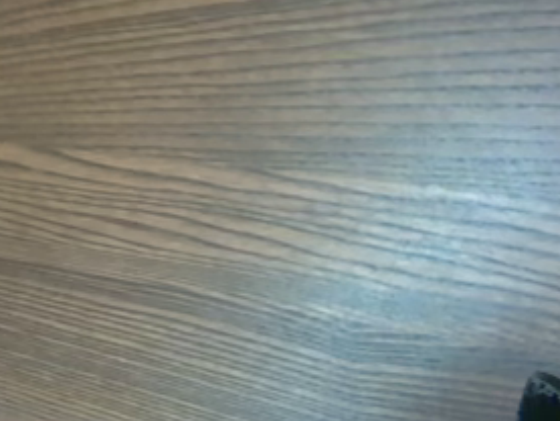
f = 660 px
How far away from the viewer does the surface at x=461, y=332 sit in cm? 33.1 cm
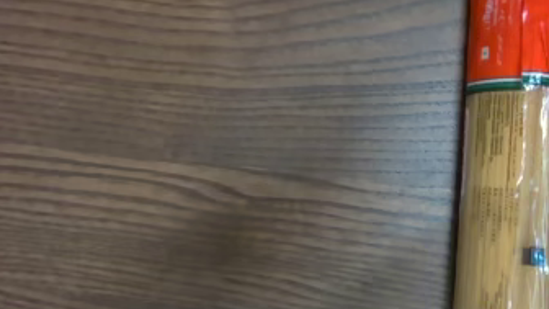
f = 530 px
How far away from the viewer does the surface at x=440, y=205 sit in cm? 25.9 cm
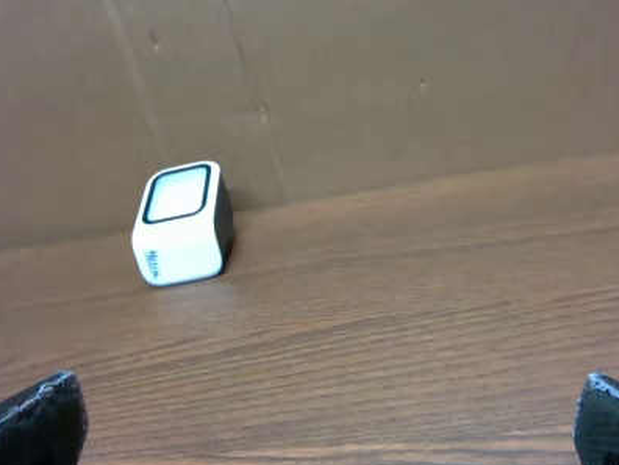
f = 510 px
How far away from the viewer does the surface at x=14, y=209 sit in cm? 74.3 cm
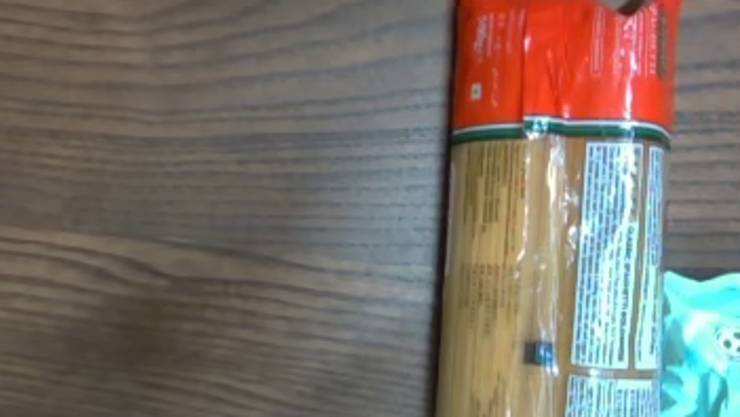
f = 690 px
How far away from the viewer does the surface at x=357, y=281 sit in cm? 27.3 cm
